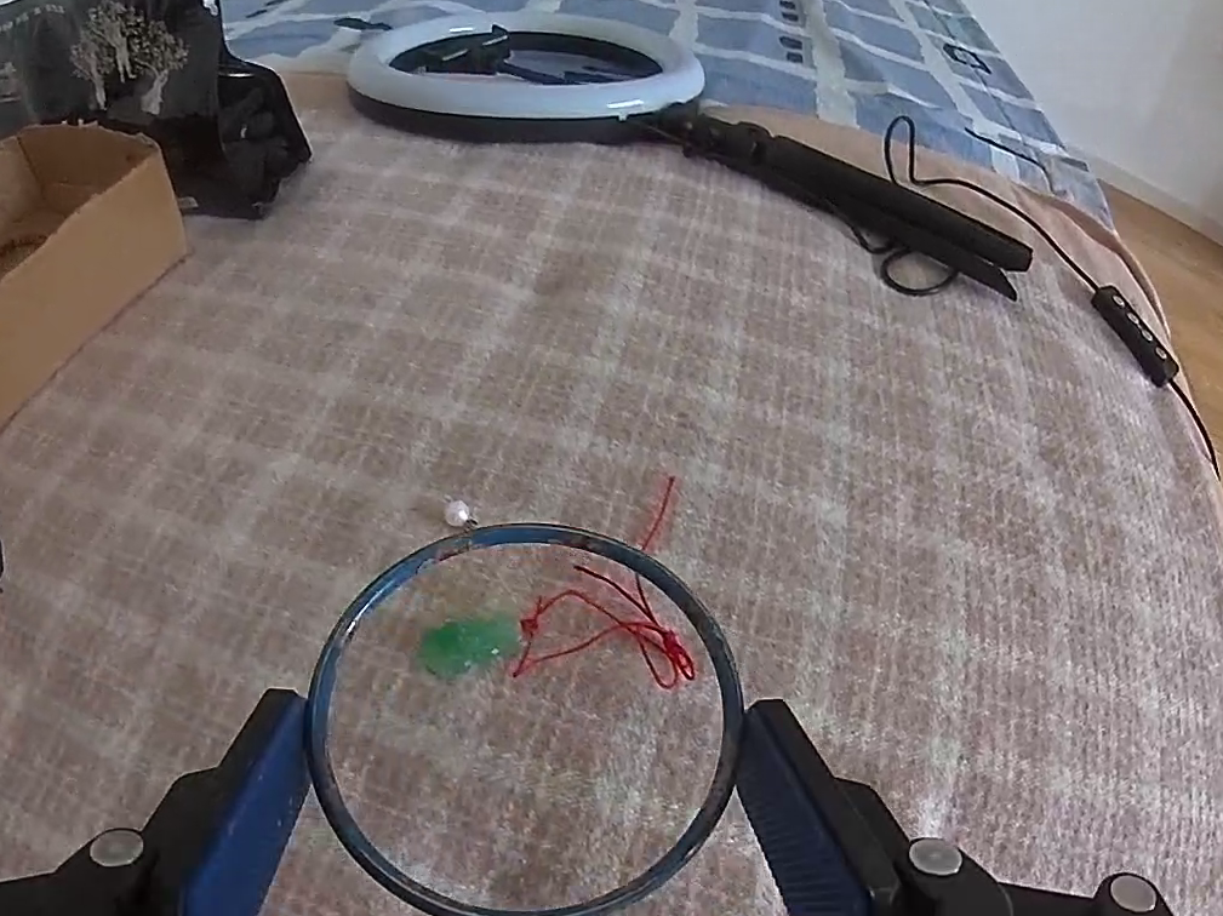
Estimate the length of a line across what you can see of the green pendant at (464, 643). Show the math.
True size ≈ 3.2 cm
Endpoints: (421, 663), (516, 621)
Apparent size = √((516 − 421)² + (663 − 621)²) = 104 px
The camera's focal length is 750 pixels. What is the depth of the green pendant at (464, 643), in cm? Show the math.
Depth = focal length × true size ÷ apparent size = 750 × 3.2 ÷ 104 = 23.1 cm
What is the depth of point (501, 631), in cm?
22.5
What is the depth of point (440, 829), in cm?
19.4
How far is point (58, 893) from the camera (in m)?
0.064
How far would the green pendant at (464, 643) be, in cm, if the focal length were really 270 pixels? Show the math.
Depth = focal length × true size ÷ apparent size = 270 × 3.2 ÷ 104 = 8.3 cm
